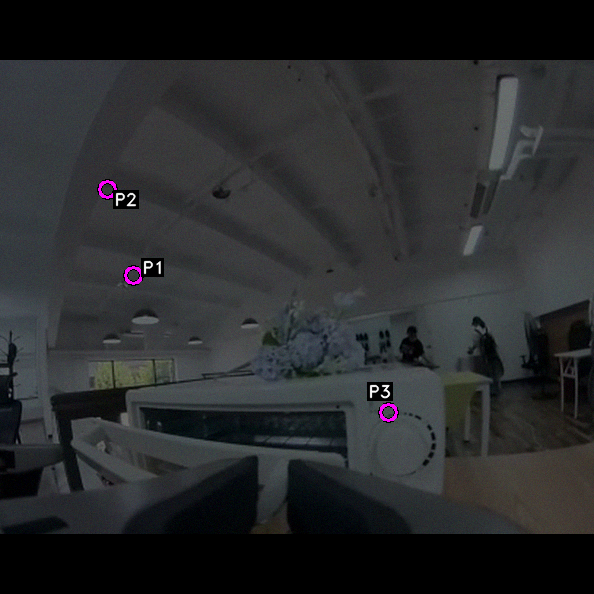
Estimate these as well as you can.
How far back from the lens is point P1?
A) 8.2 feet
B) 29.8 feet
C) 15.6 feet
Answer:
C
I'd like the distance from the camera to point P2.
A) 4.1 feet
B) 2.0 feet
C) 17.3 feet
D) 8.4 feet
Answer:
D
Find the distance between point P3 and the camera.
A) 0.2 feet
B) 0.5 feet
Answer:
B
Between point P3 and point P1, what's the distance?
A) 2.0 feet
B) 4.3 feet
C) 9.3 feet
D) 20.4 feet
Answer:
D
